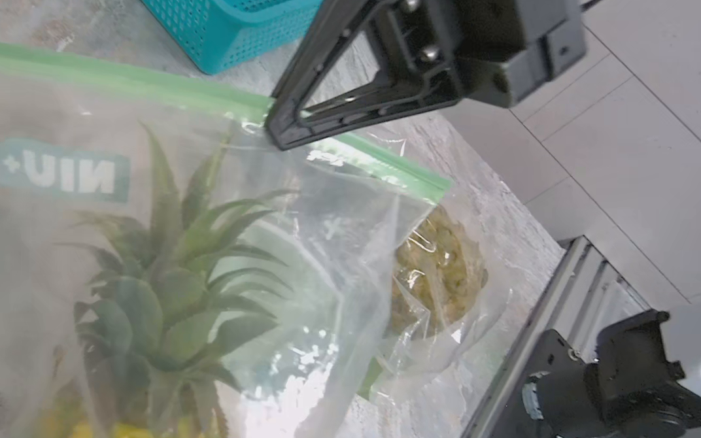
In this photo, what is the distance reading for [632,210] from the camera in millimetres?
727

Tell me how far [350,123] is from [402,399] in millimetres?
307

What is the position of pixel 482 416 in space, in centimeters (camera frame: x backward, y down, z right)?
(-48.0, 18.5, 12.3)

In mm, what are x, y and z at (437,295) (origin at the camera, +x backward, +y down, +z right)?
(-368, 57, 61)

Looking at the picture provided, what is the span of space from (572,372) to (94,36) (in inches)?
22.72

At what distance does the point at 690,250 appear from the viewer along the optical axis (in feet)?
2.372

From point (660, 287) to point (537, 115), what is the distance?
0.284 meters

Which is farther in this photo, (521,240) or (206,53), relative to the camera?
(521,240)

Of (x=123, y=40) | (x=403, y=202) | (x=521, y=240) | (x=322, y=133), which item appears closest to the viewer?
(x=322, y=133)

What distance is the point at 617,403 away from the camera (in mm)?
457

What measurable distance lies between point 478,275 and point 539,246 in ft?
1.060

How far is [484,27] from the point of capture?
0.623 feet

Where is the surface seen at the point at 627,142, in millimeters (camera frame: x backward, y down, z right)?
(-694, -88, 335)

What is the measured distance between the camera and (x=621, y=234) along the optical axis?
746mm

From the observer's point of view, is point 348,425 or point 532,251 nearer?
point 348,425

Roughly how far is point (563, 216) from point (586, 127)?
0.414 ft

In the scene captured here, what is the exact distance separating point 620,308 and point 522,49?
628 mm

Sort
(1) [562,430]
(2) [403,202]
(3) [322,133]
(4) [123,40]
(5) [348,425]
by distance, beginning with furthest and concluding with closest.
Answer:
1. (1) [562,430]
2. (4) [123,40]
3. (5) [348,425]
4. (2) [403,202]
5. (3) [322,133]

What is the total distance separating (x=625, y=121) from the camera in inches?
26.95

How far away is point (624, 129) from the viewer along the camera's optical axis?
0.688 m

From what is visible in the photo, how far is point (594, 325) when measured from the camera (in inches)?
26.03

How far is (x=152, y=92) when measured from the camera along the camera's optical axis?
17.8cm

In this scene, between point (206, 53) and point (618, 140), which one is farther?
point (618, 140)
